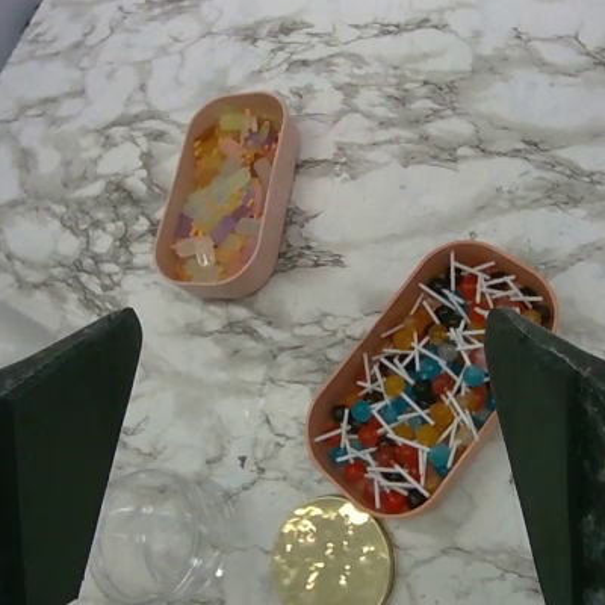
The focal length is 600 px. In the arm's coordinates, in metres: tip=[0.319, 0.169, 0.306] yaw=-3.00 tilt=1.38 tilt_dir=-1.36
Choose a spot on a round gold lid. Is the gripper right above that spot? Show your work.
Round gold lid: pixel (330, 555)
Where the gripper would land: (458, 467)
Error right in the image ≈ -0.092 m
Error up in the image ≈ -0.048 m
Image right, in the arm's axes = (cos(yaw), sin(yaw)) = (cos(-3.00), sin(-3.00)) = (-0.990, -0.141)
Image up, in the arm's axes = (-sin(yaw), cos(yaw)) = (0.141, -0.990)
Move = error right × image right + error up × image up = -0.092 × (-0.990, -0.141) + (-0.048) × (0.141, -0.990) = (0.084, 0.060) m
Target = tip + move = (0.319, 0.169) + (0.084, 0.060) = (0.403, 0.229) m
Distance to move = √(0.084² + 0.060²) = 0.103 m
Lined up (within 0.02 m)? 0.103 ≥ 0.02, so no
